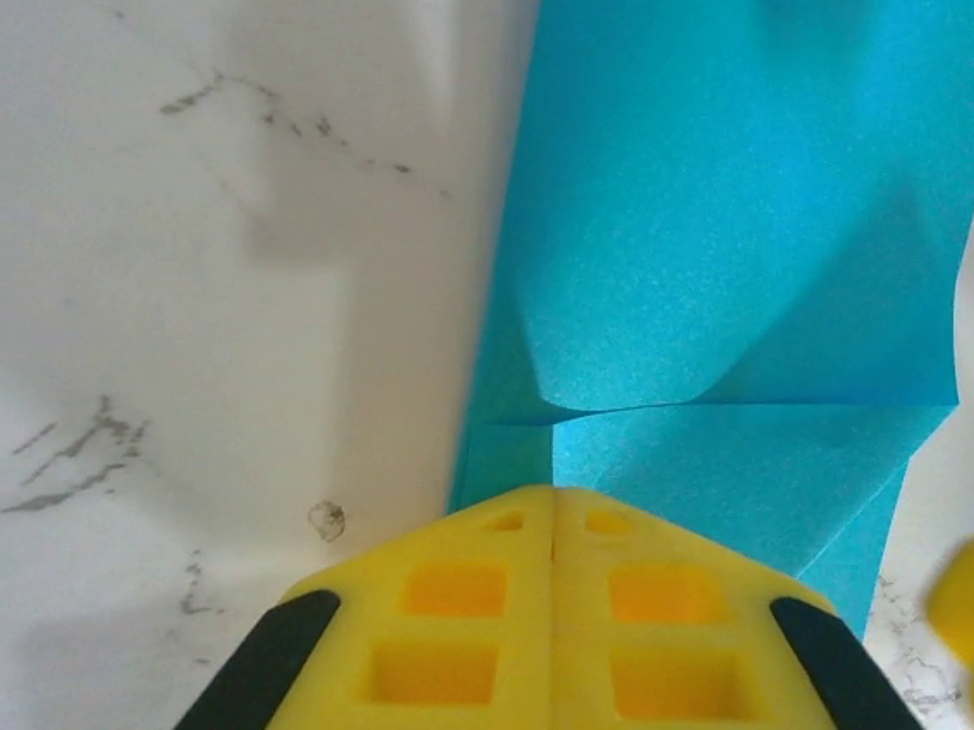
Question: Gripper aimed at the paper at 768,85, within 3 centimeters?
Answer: No.

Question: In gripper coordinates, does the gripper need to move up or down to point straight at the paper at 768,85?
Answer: Up.

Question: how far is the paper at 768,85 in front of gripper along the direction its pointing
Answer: Approx. 3.1 centimeters.

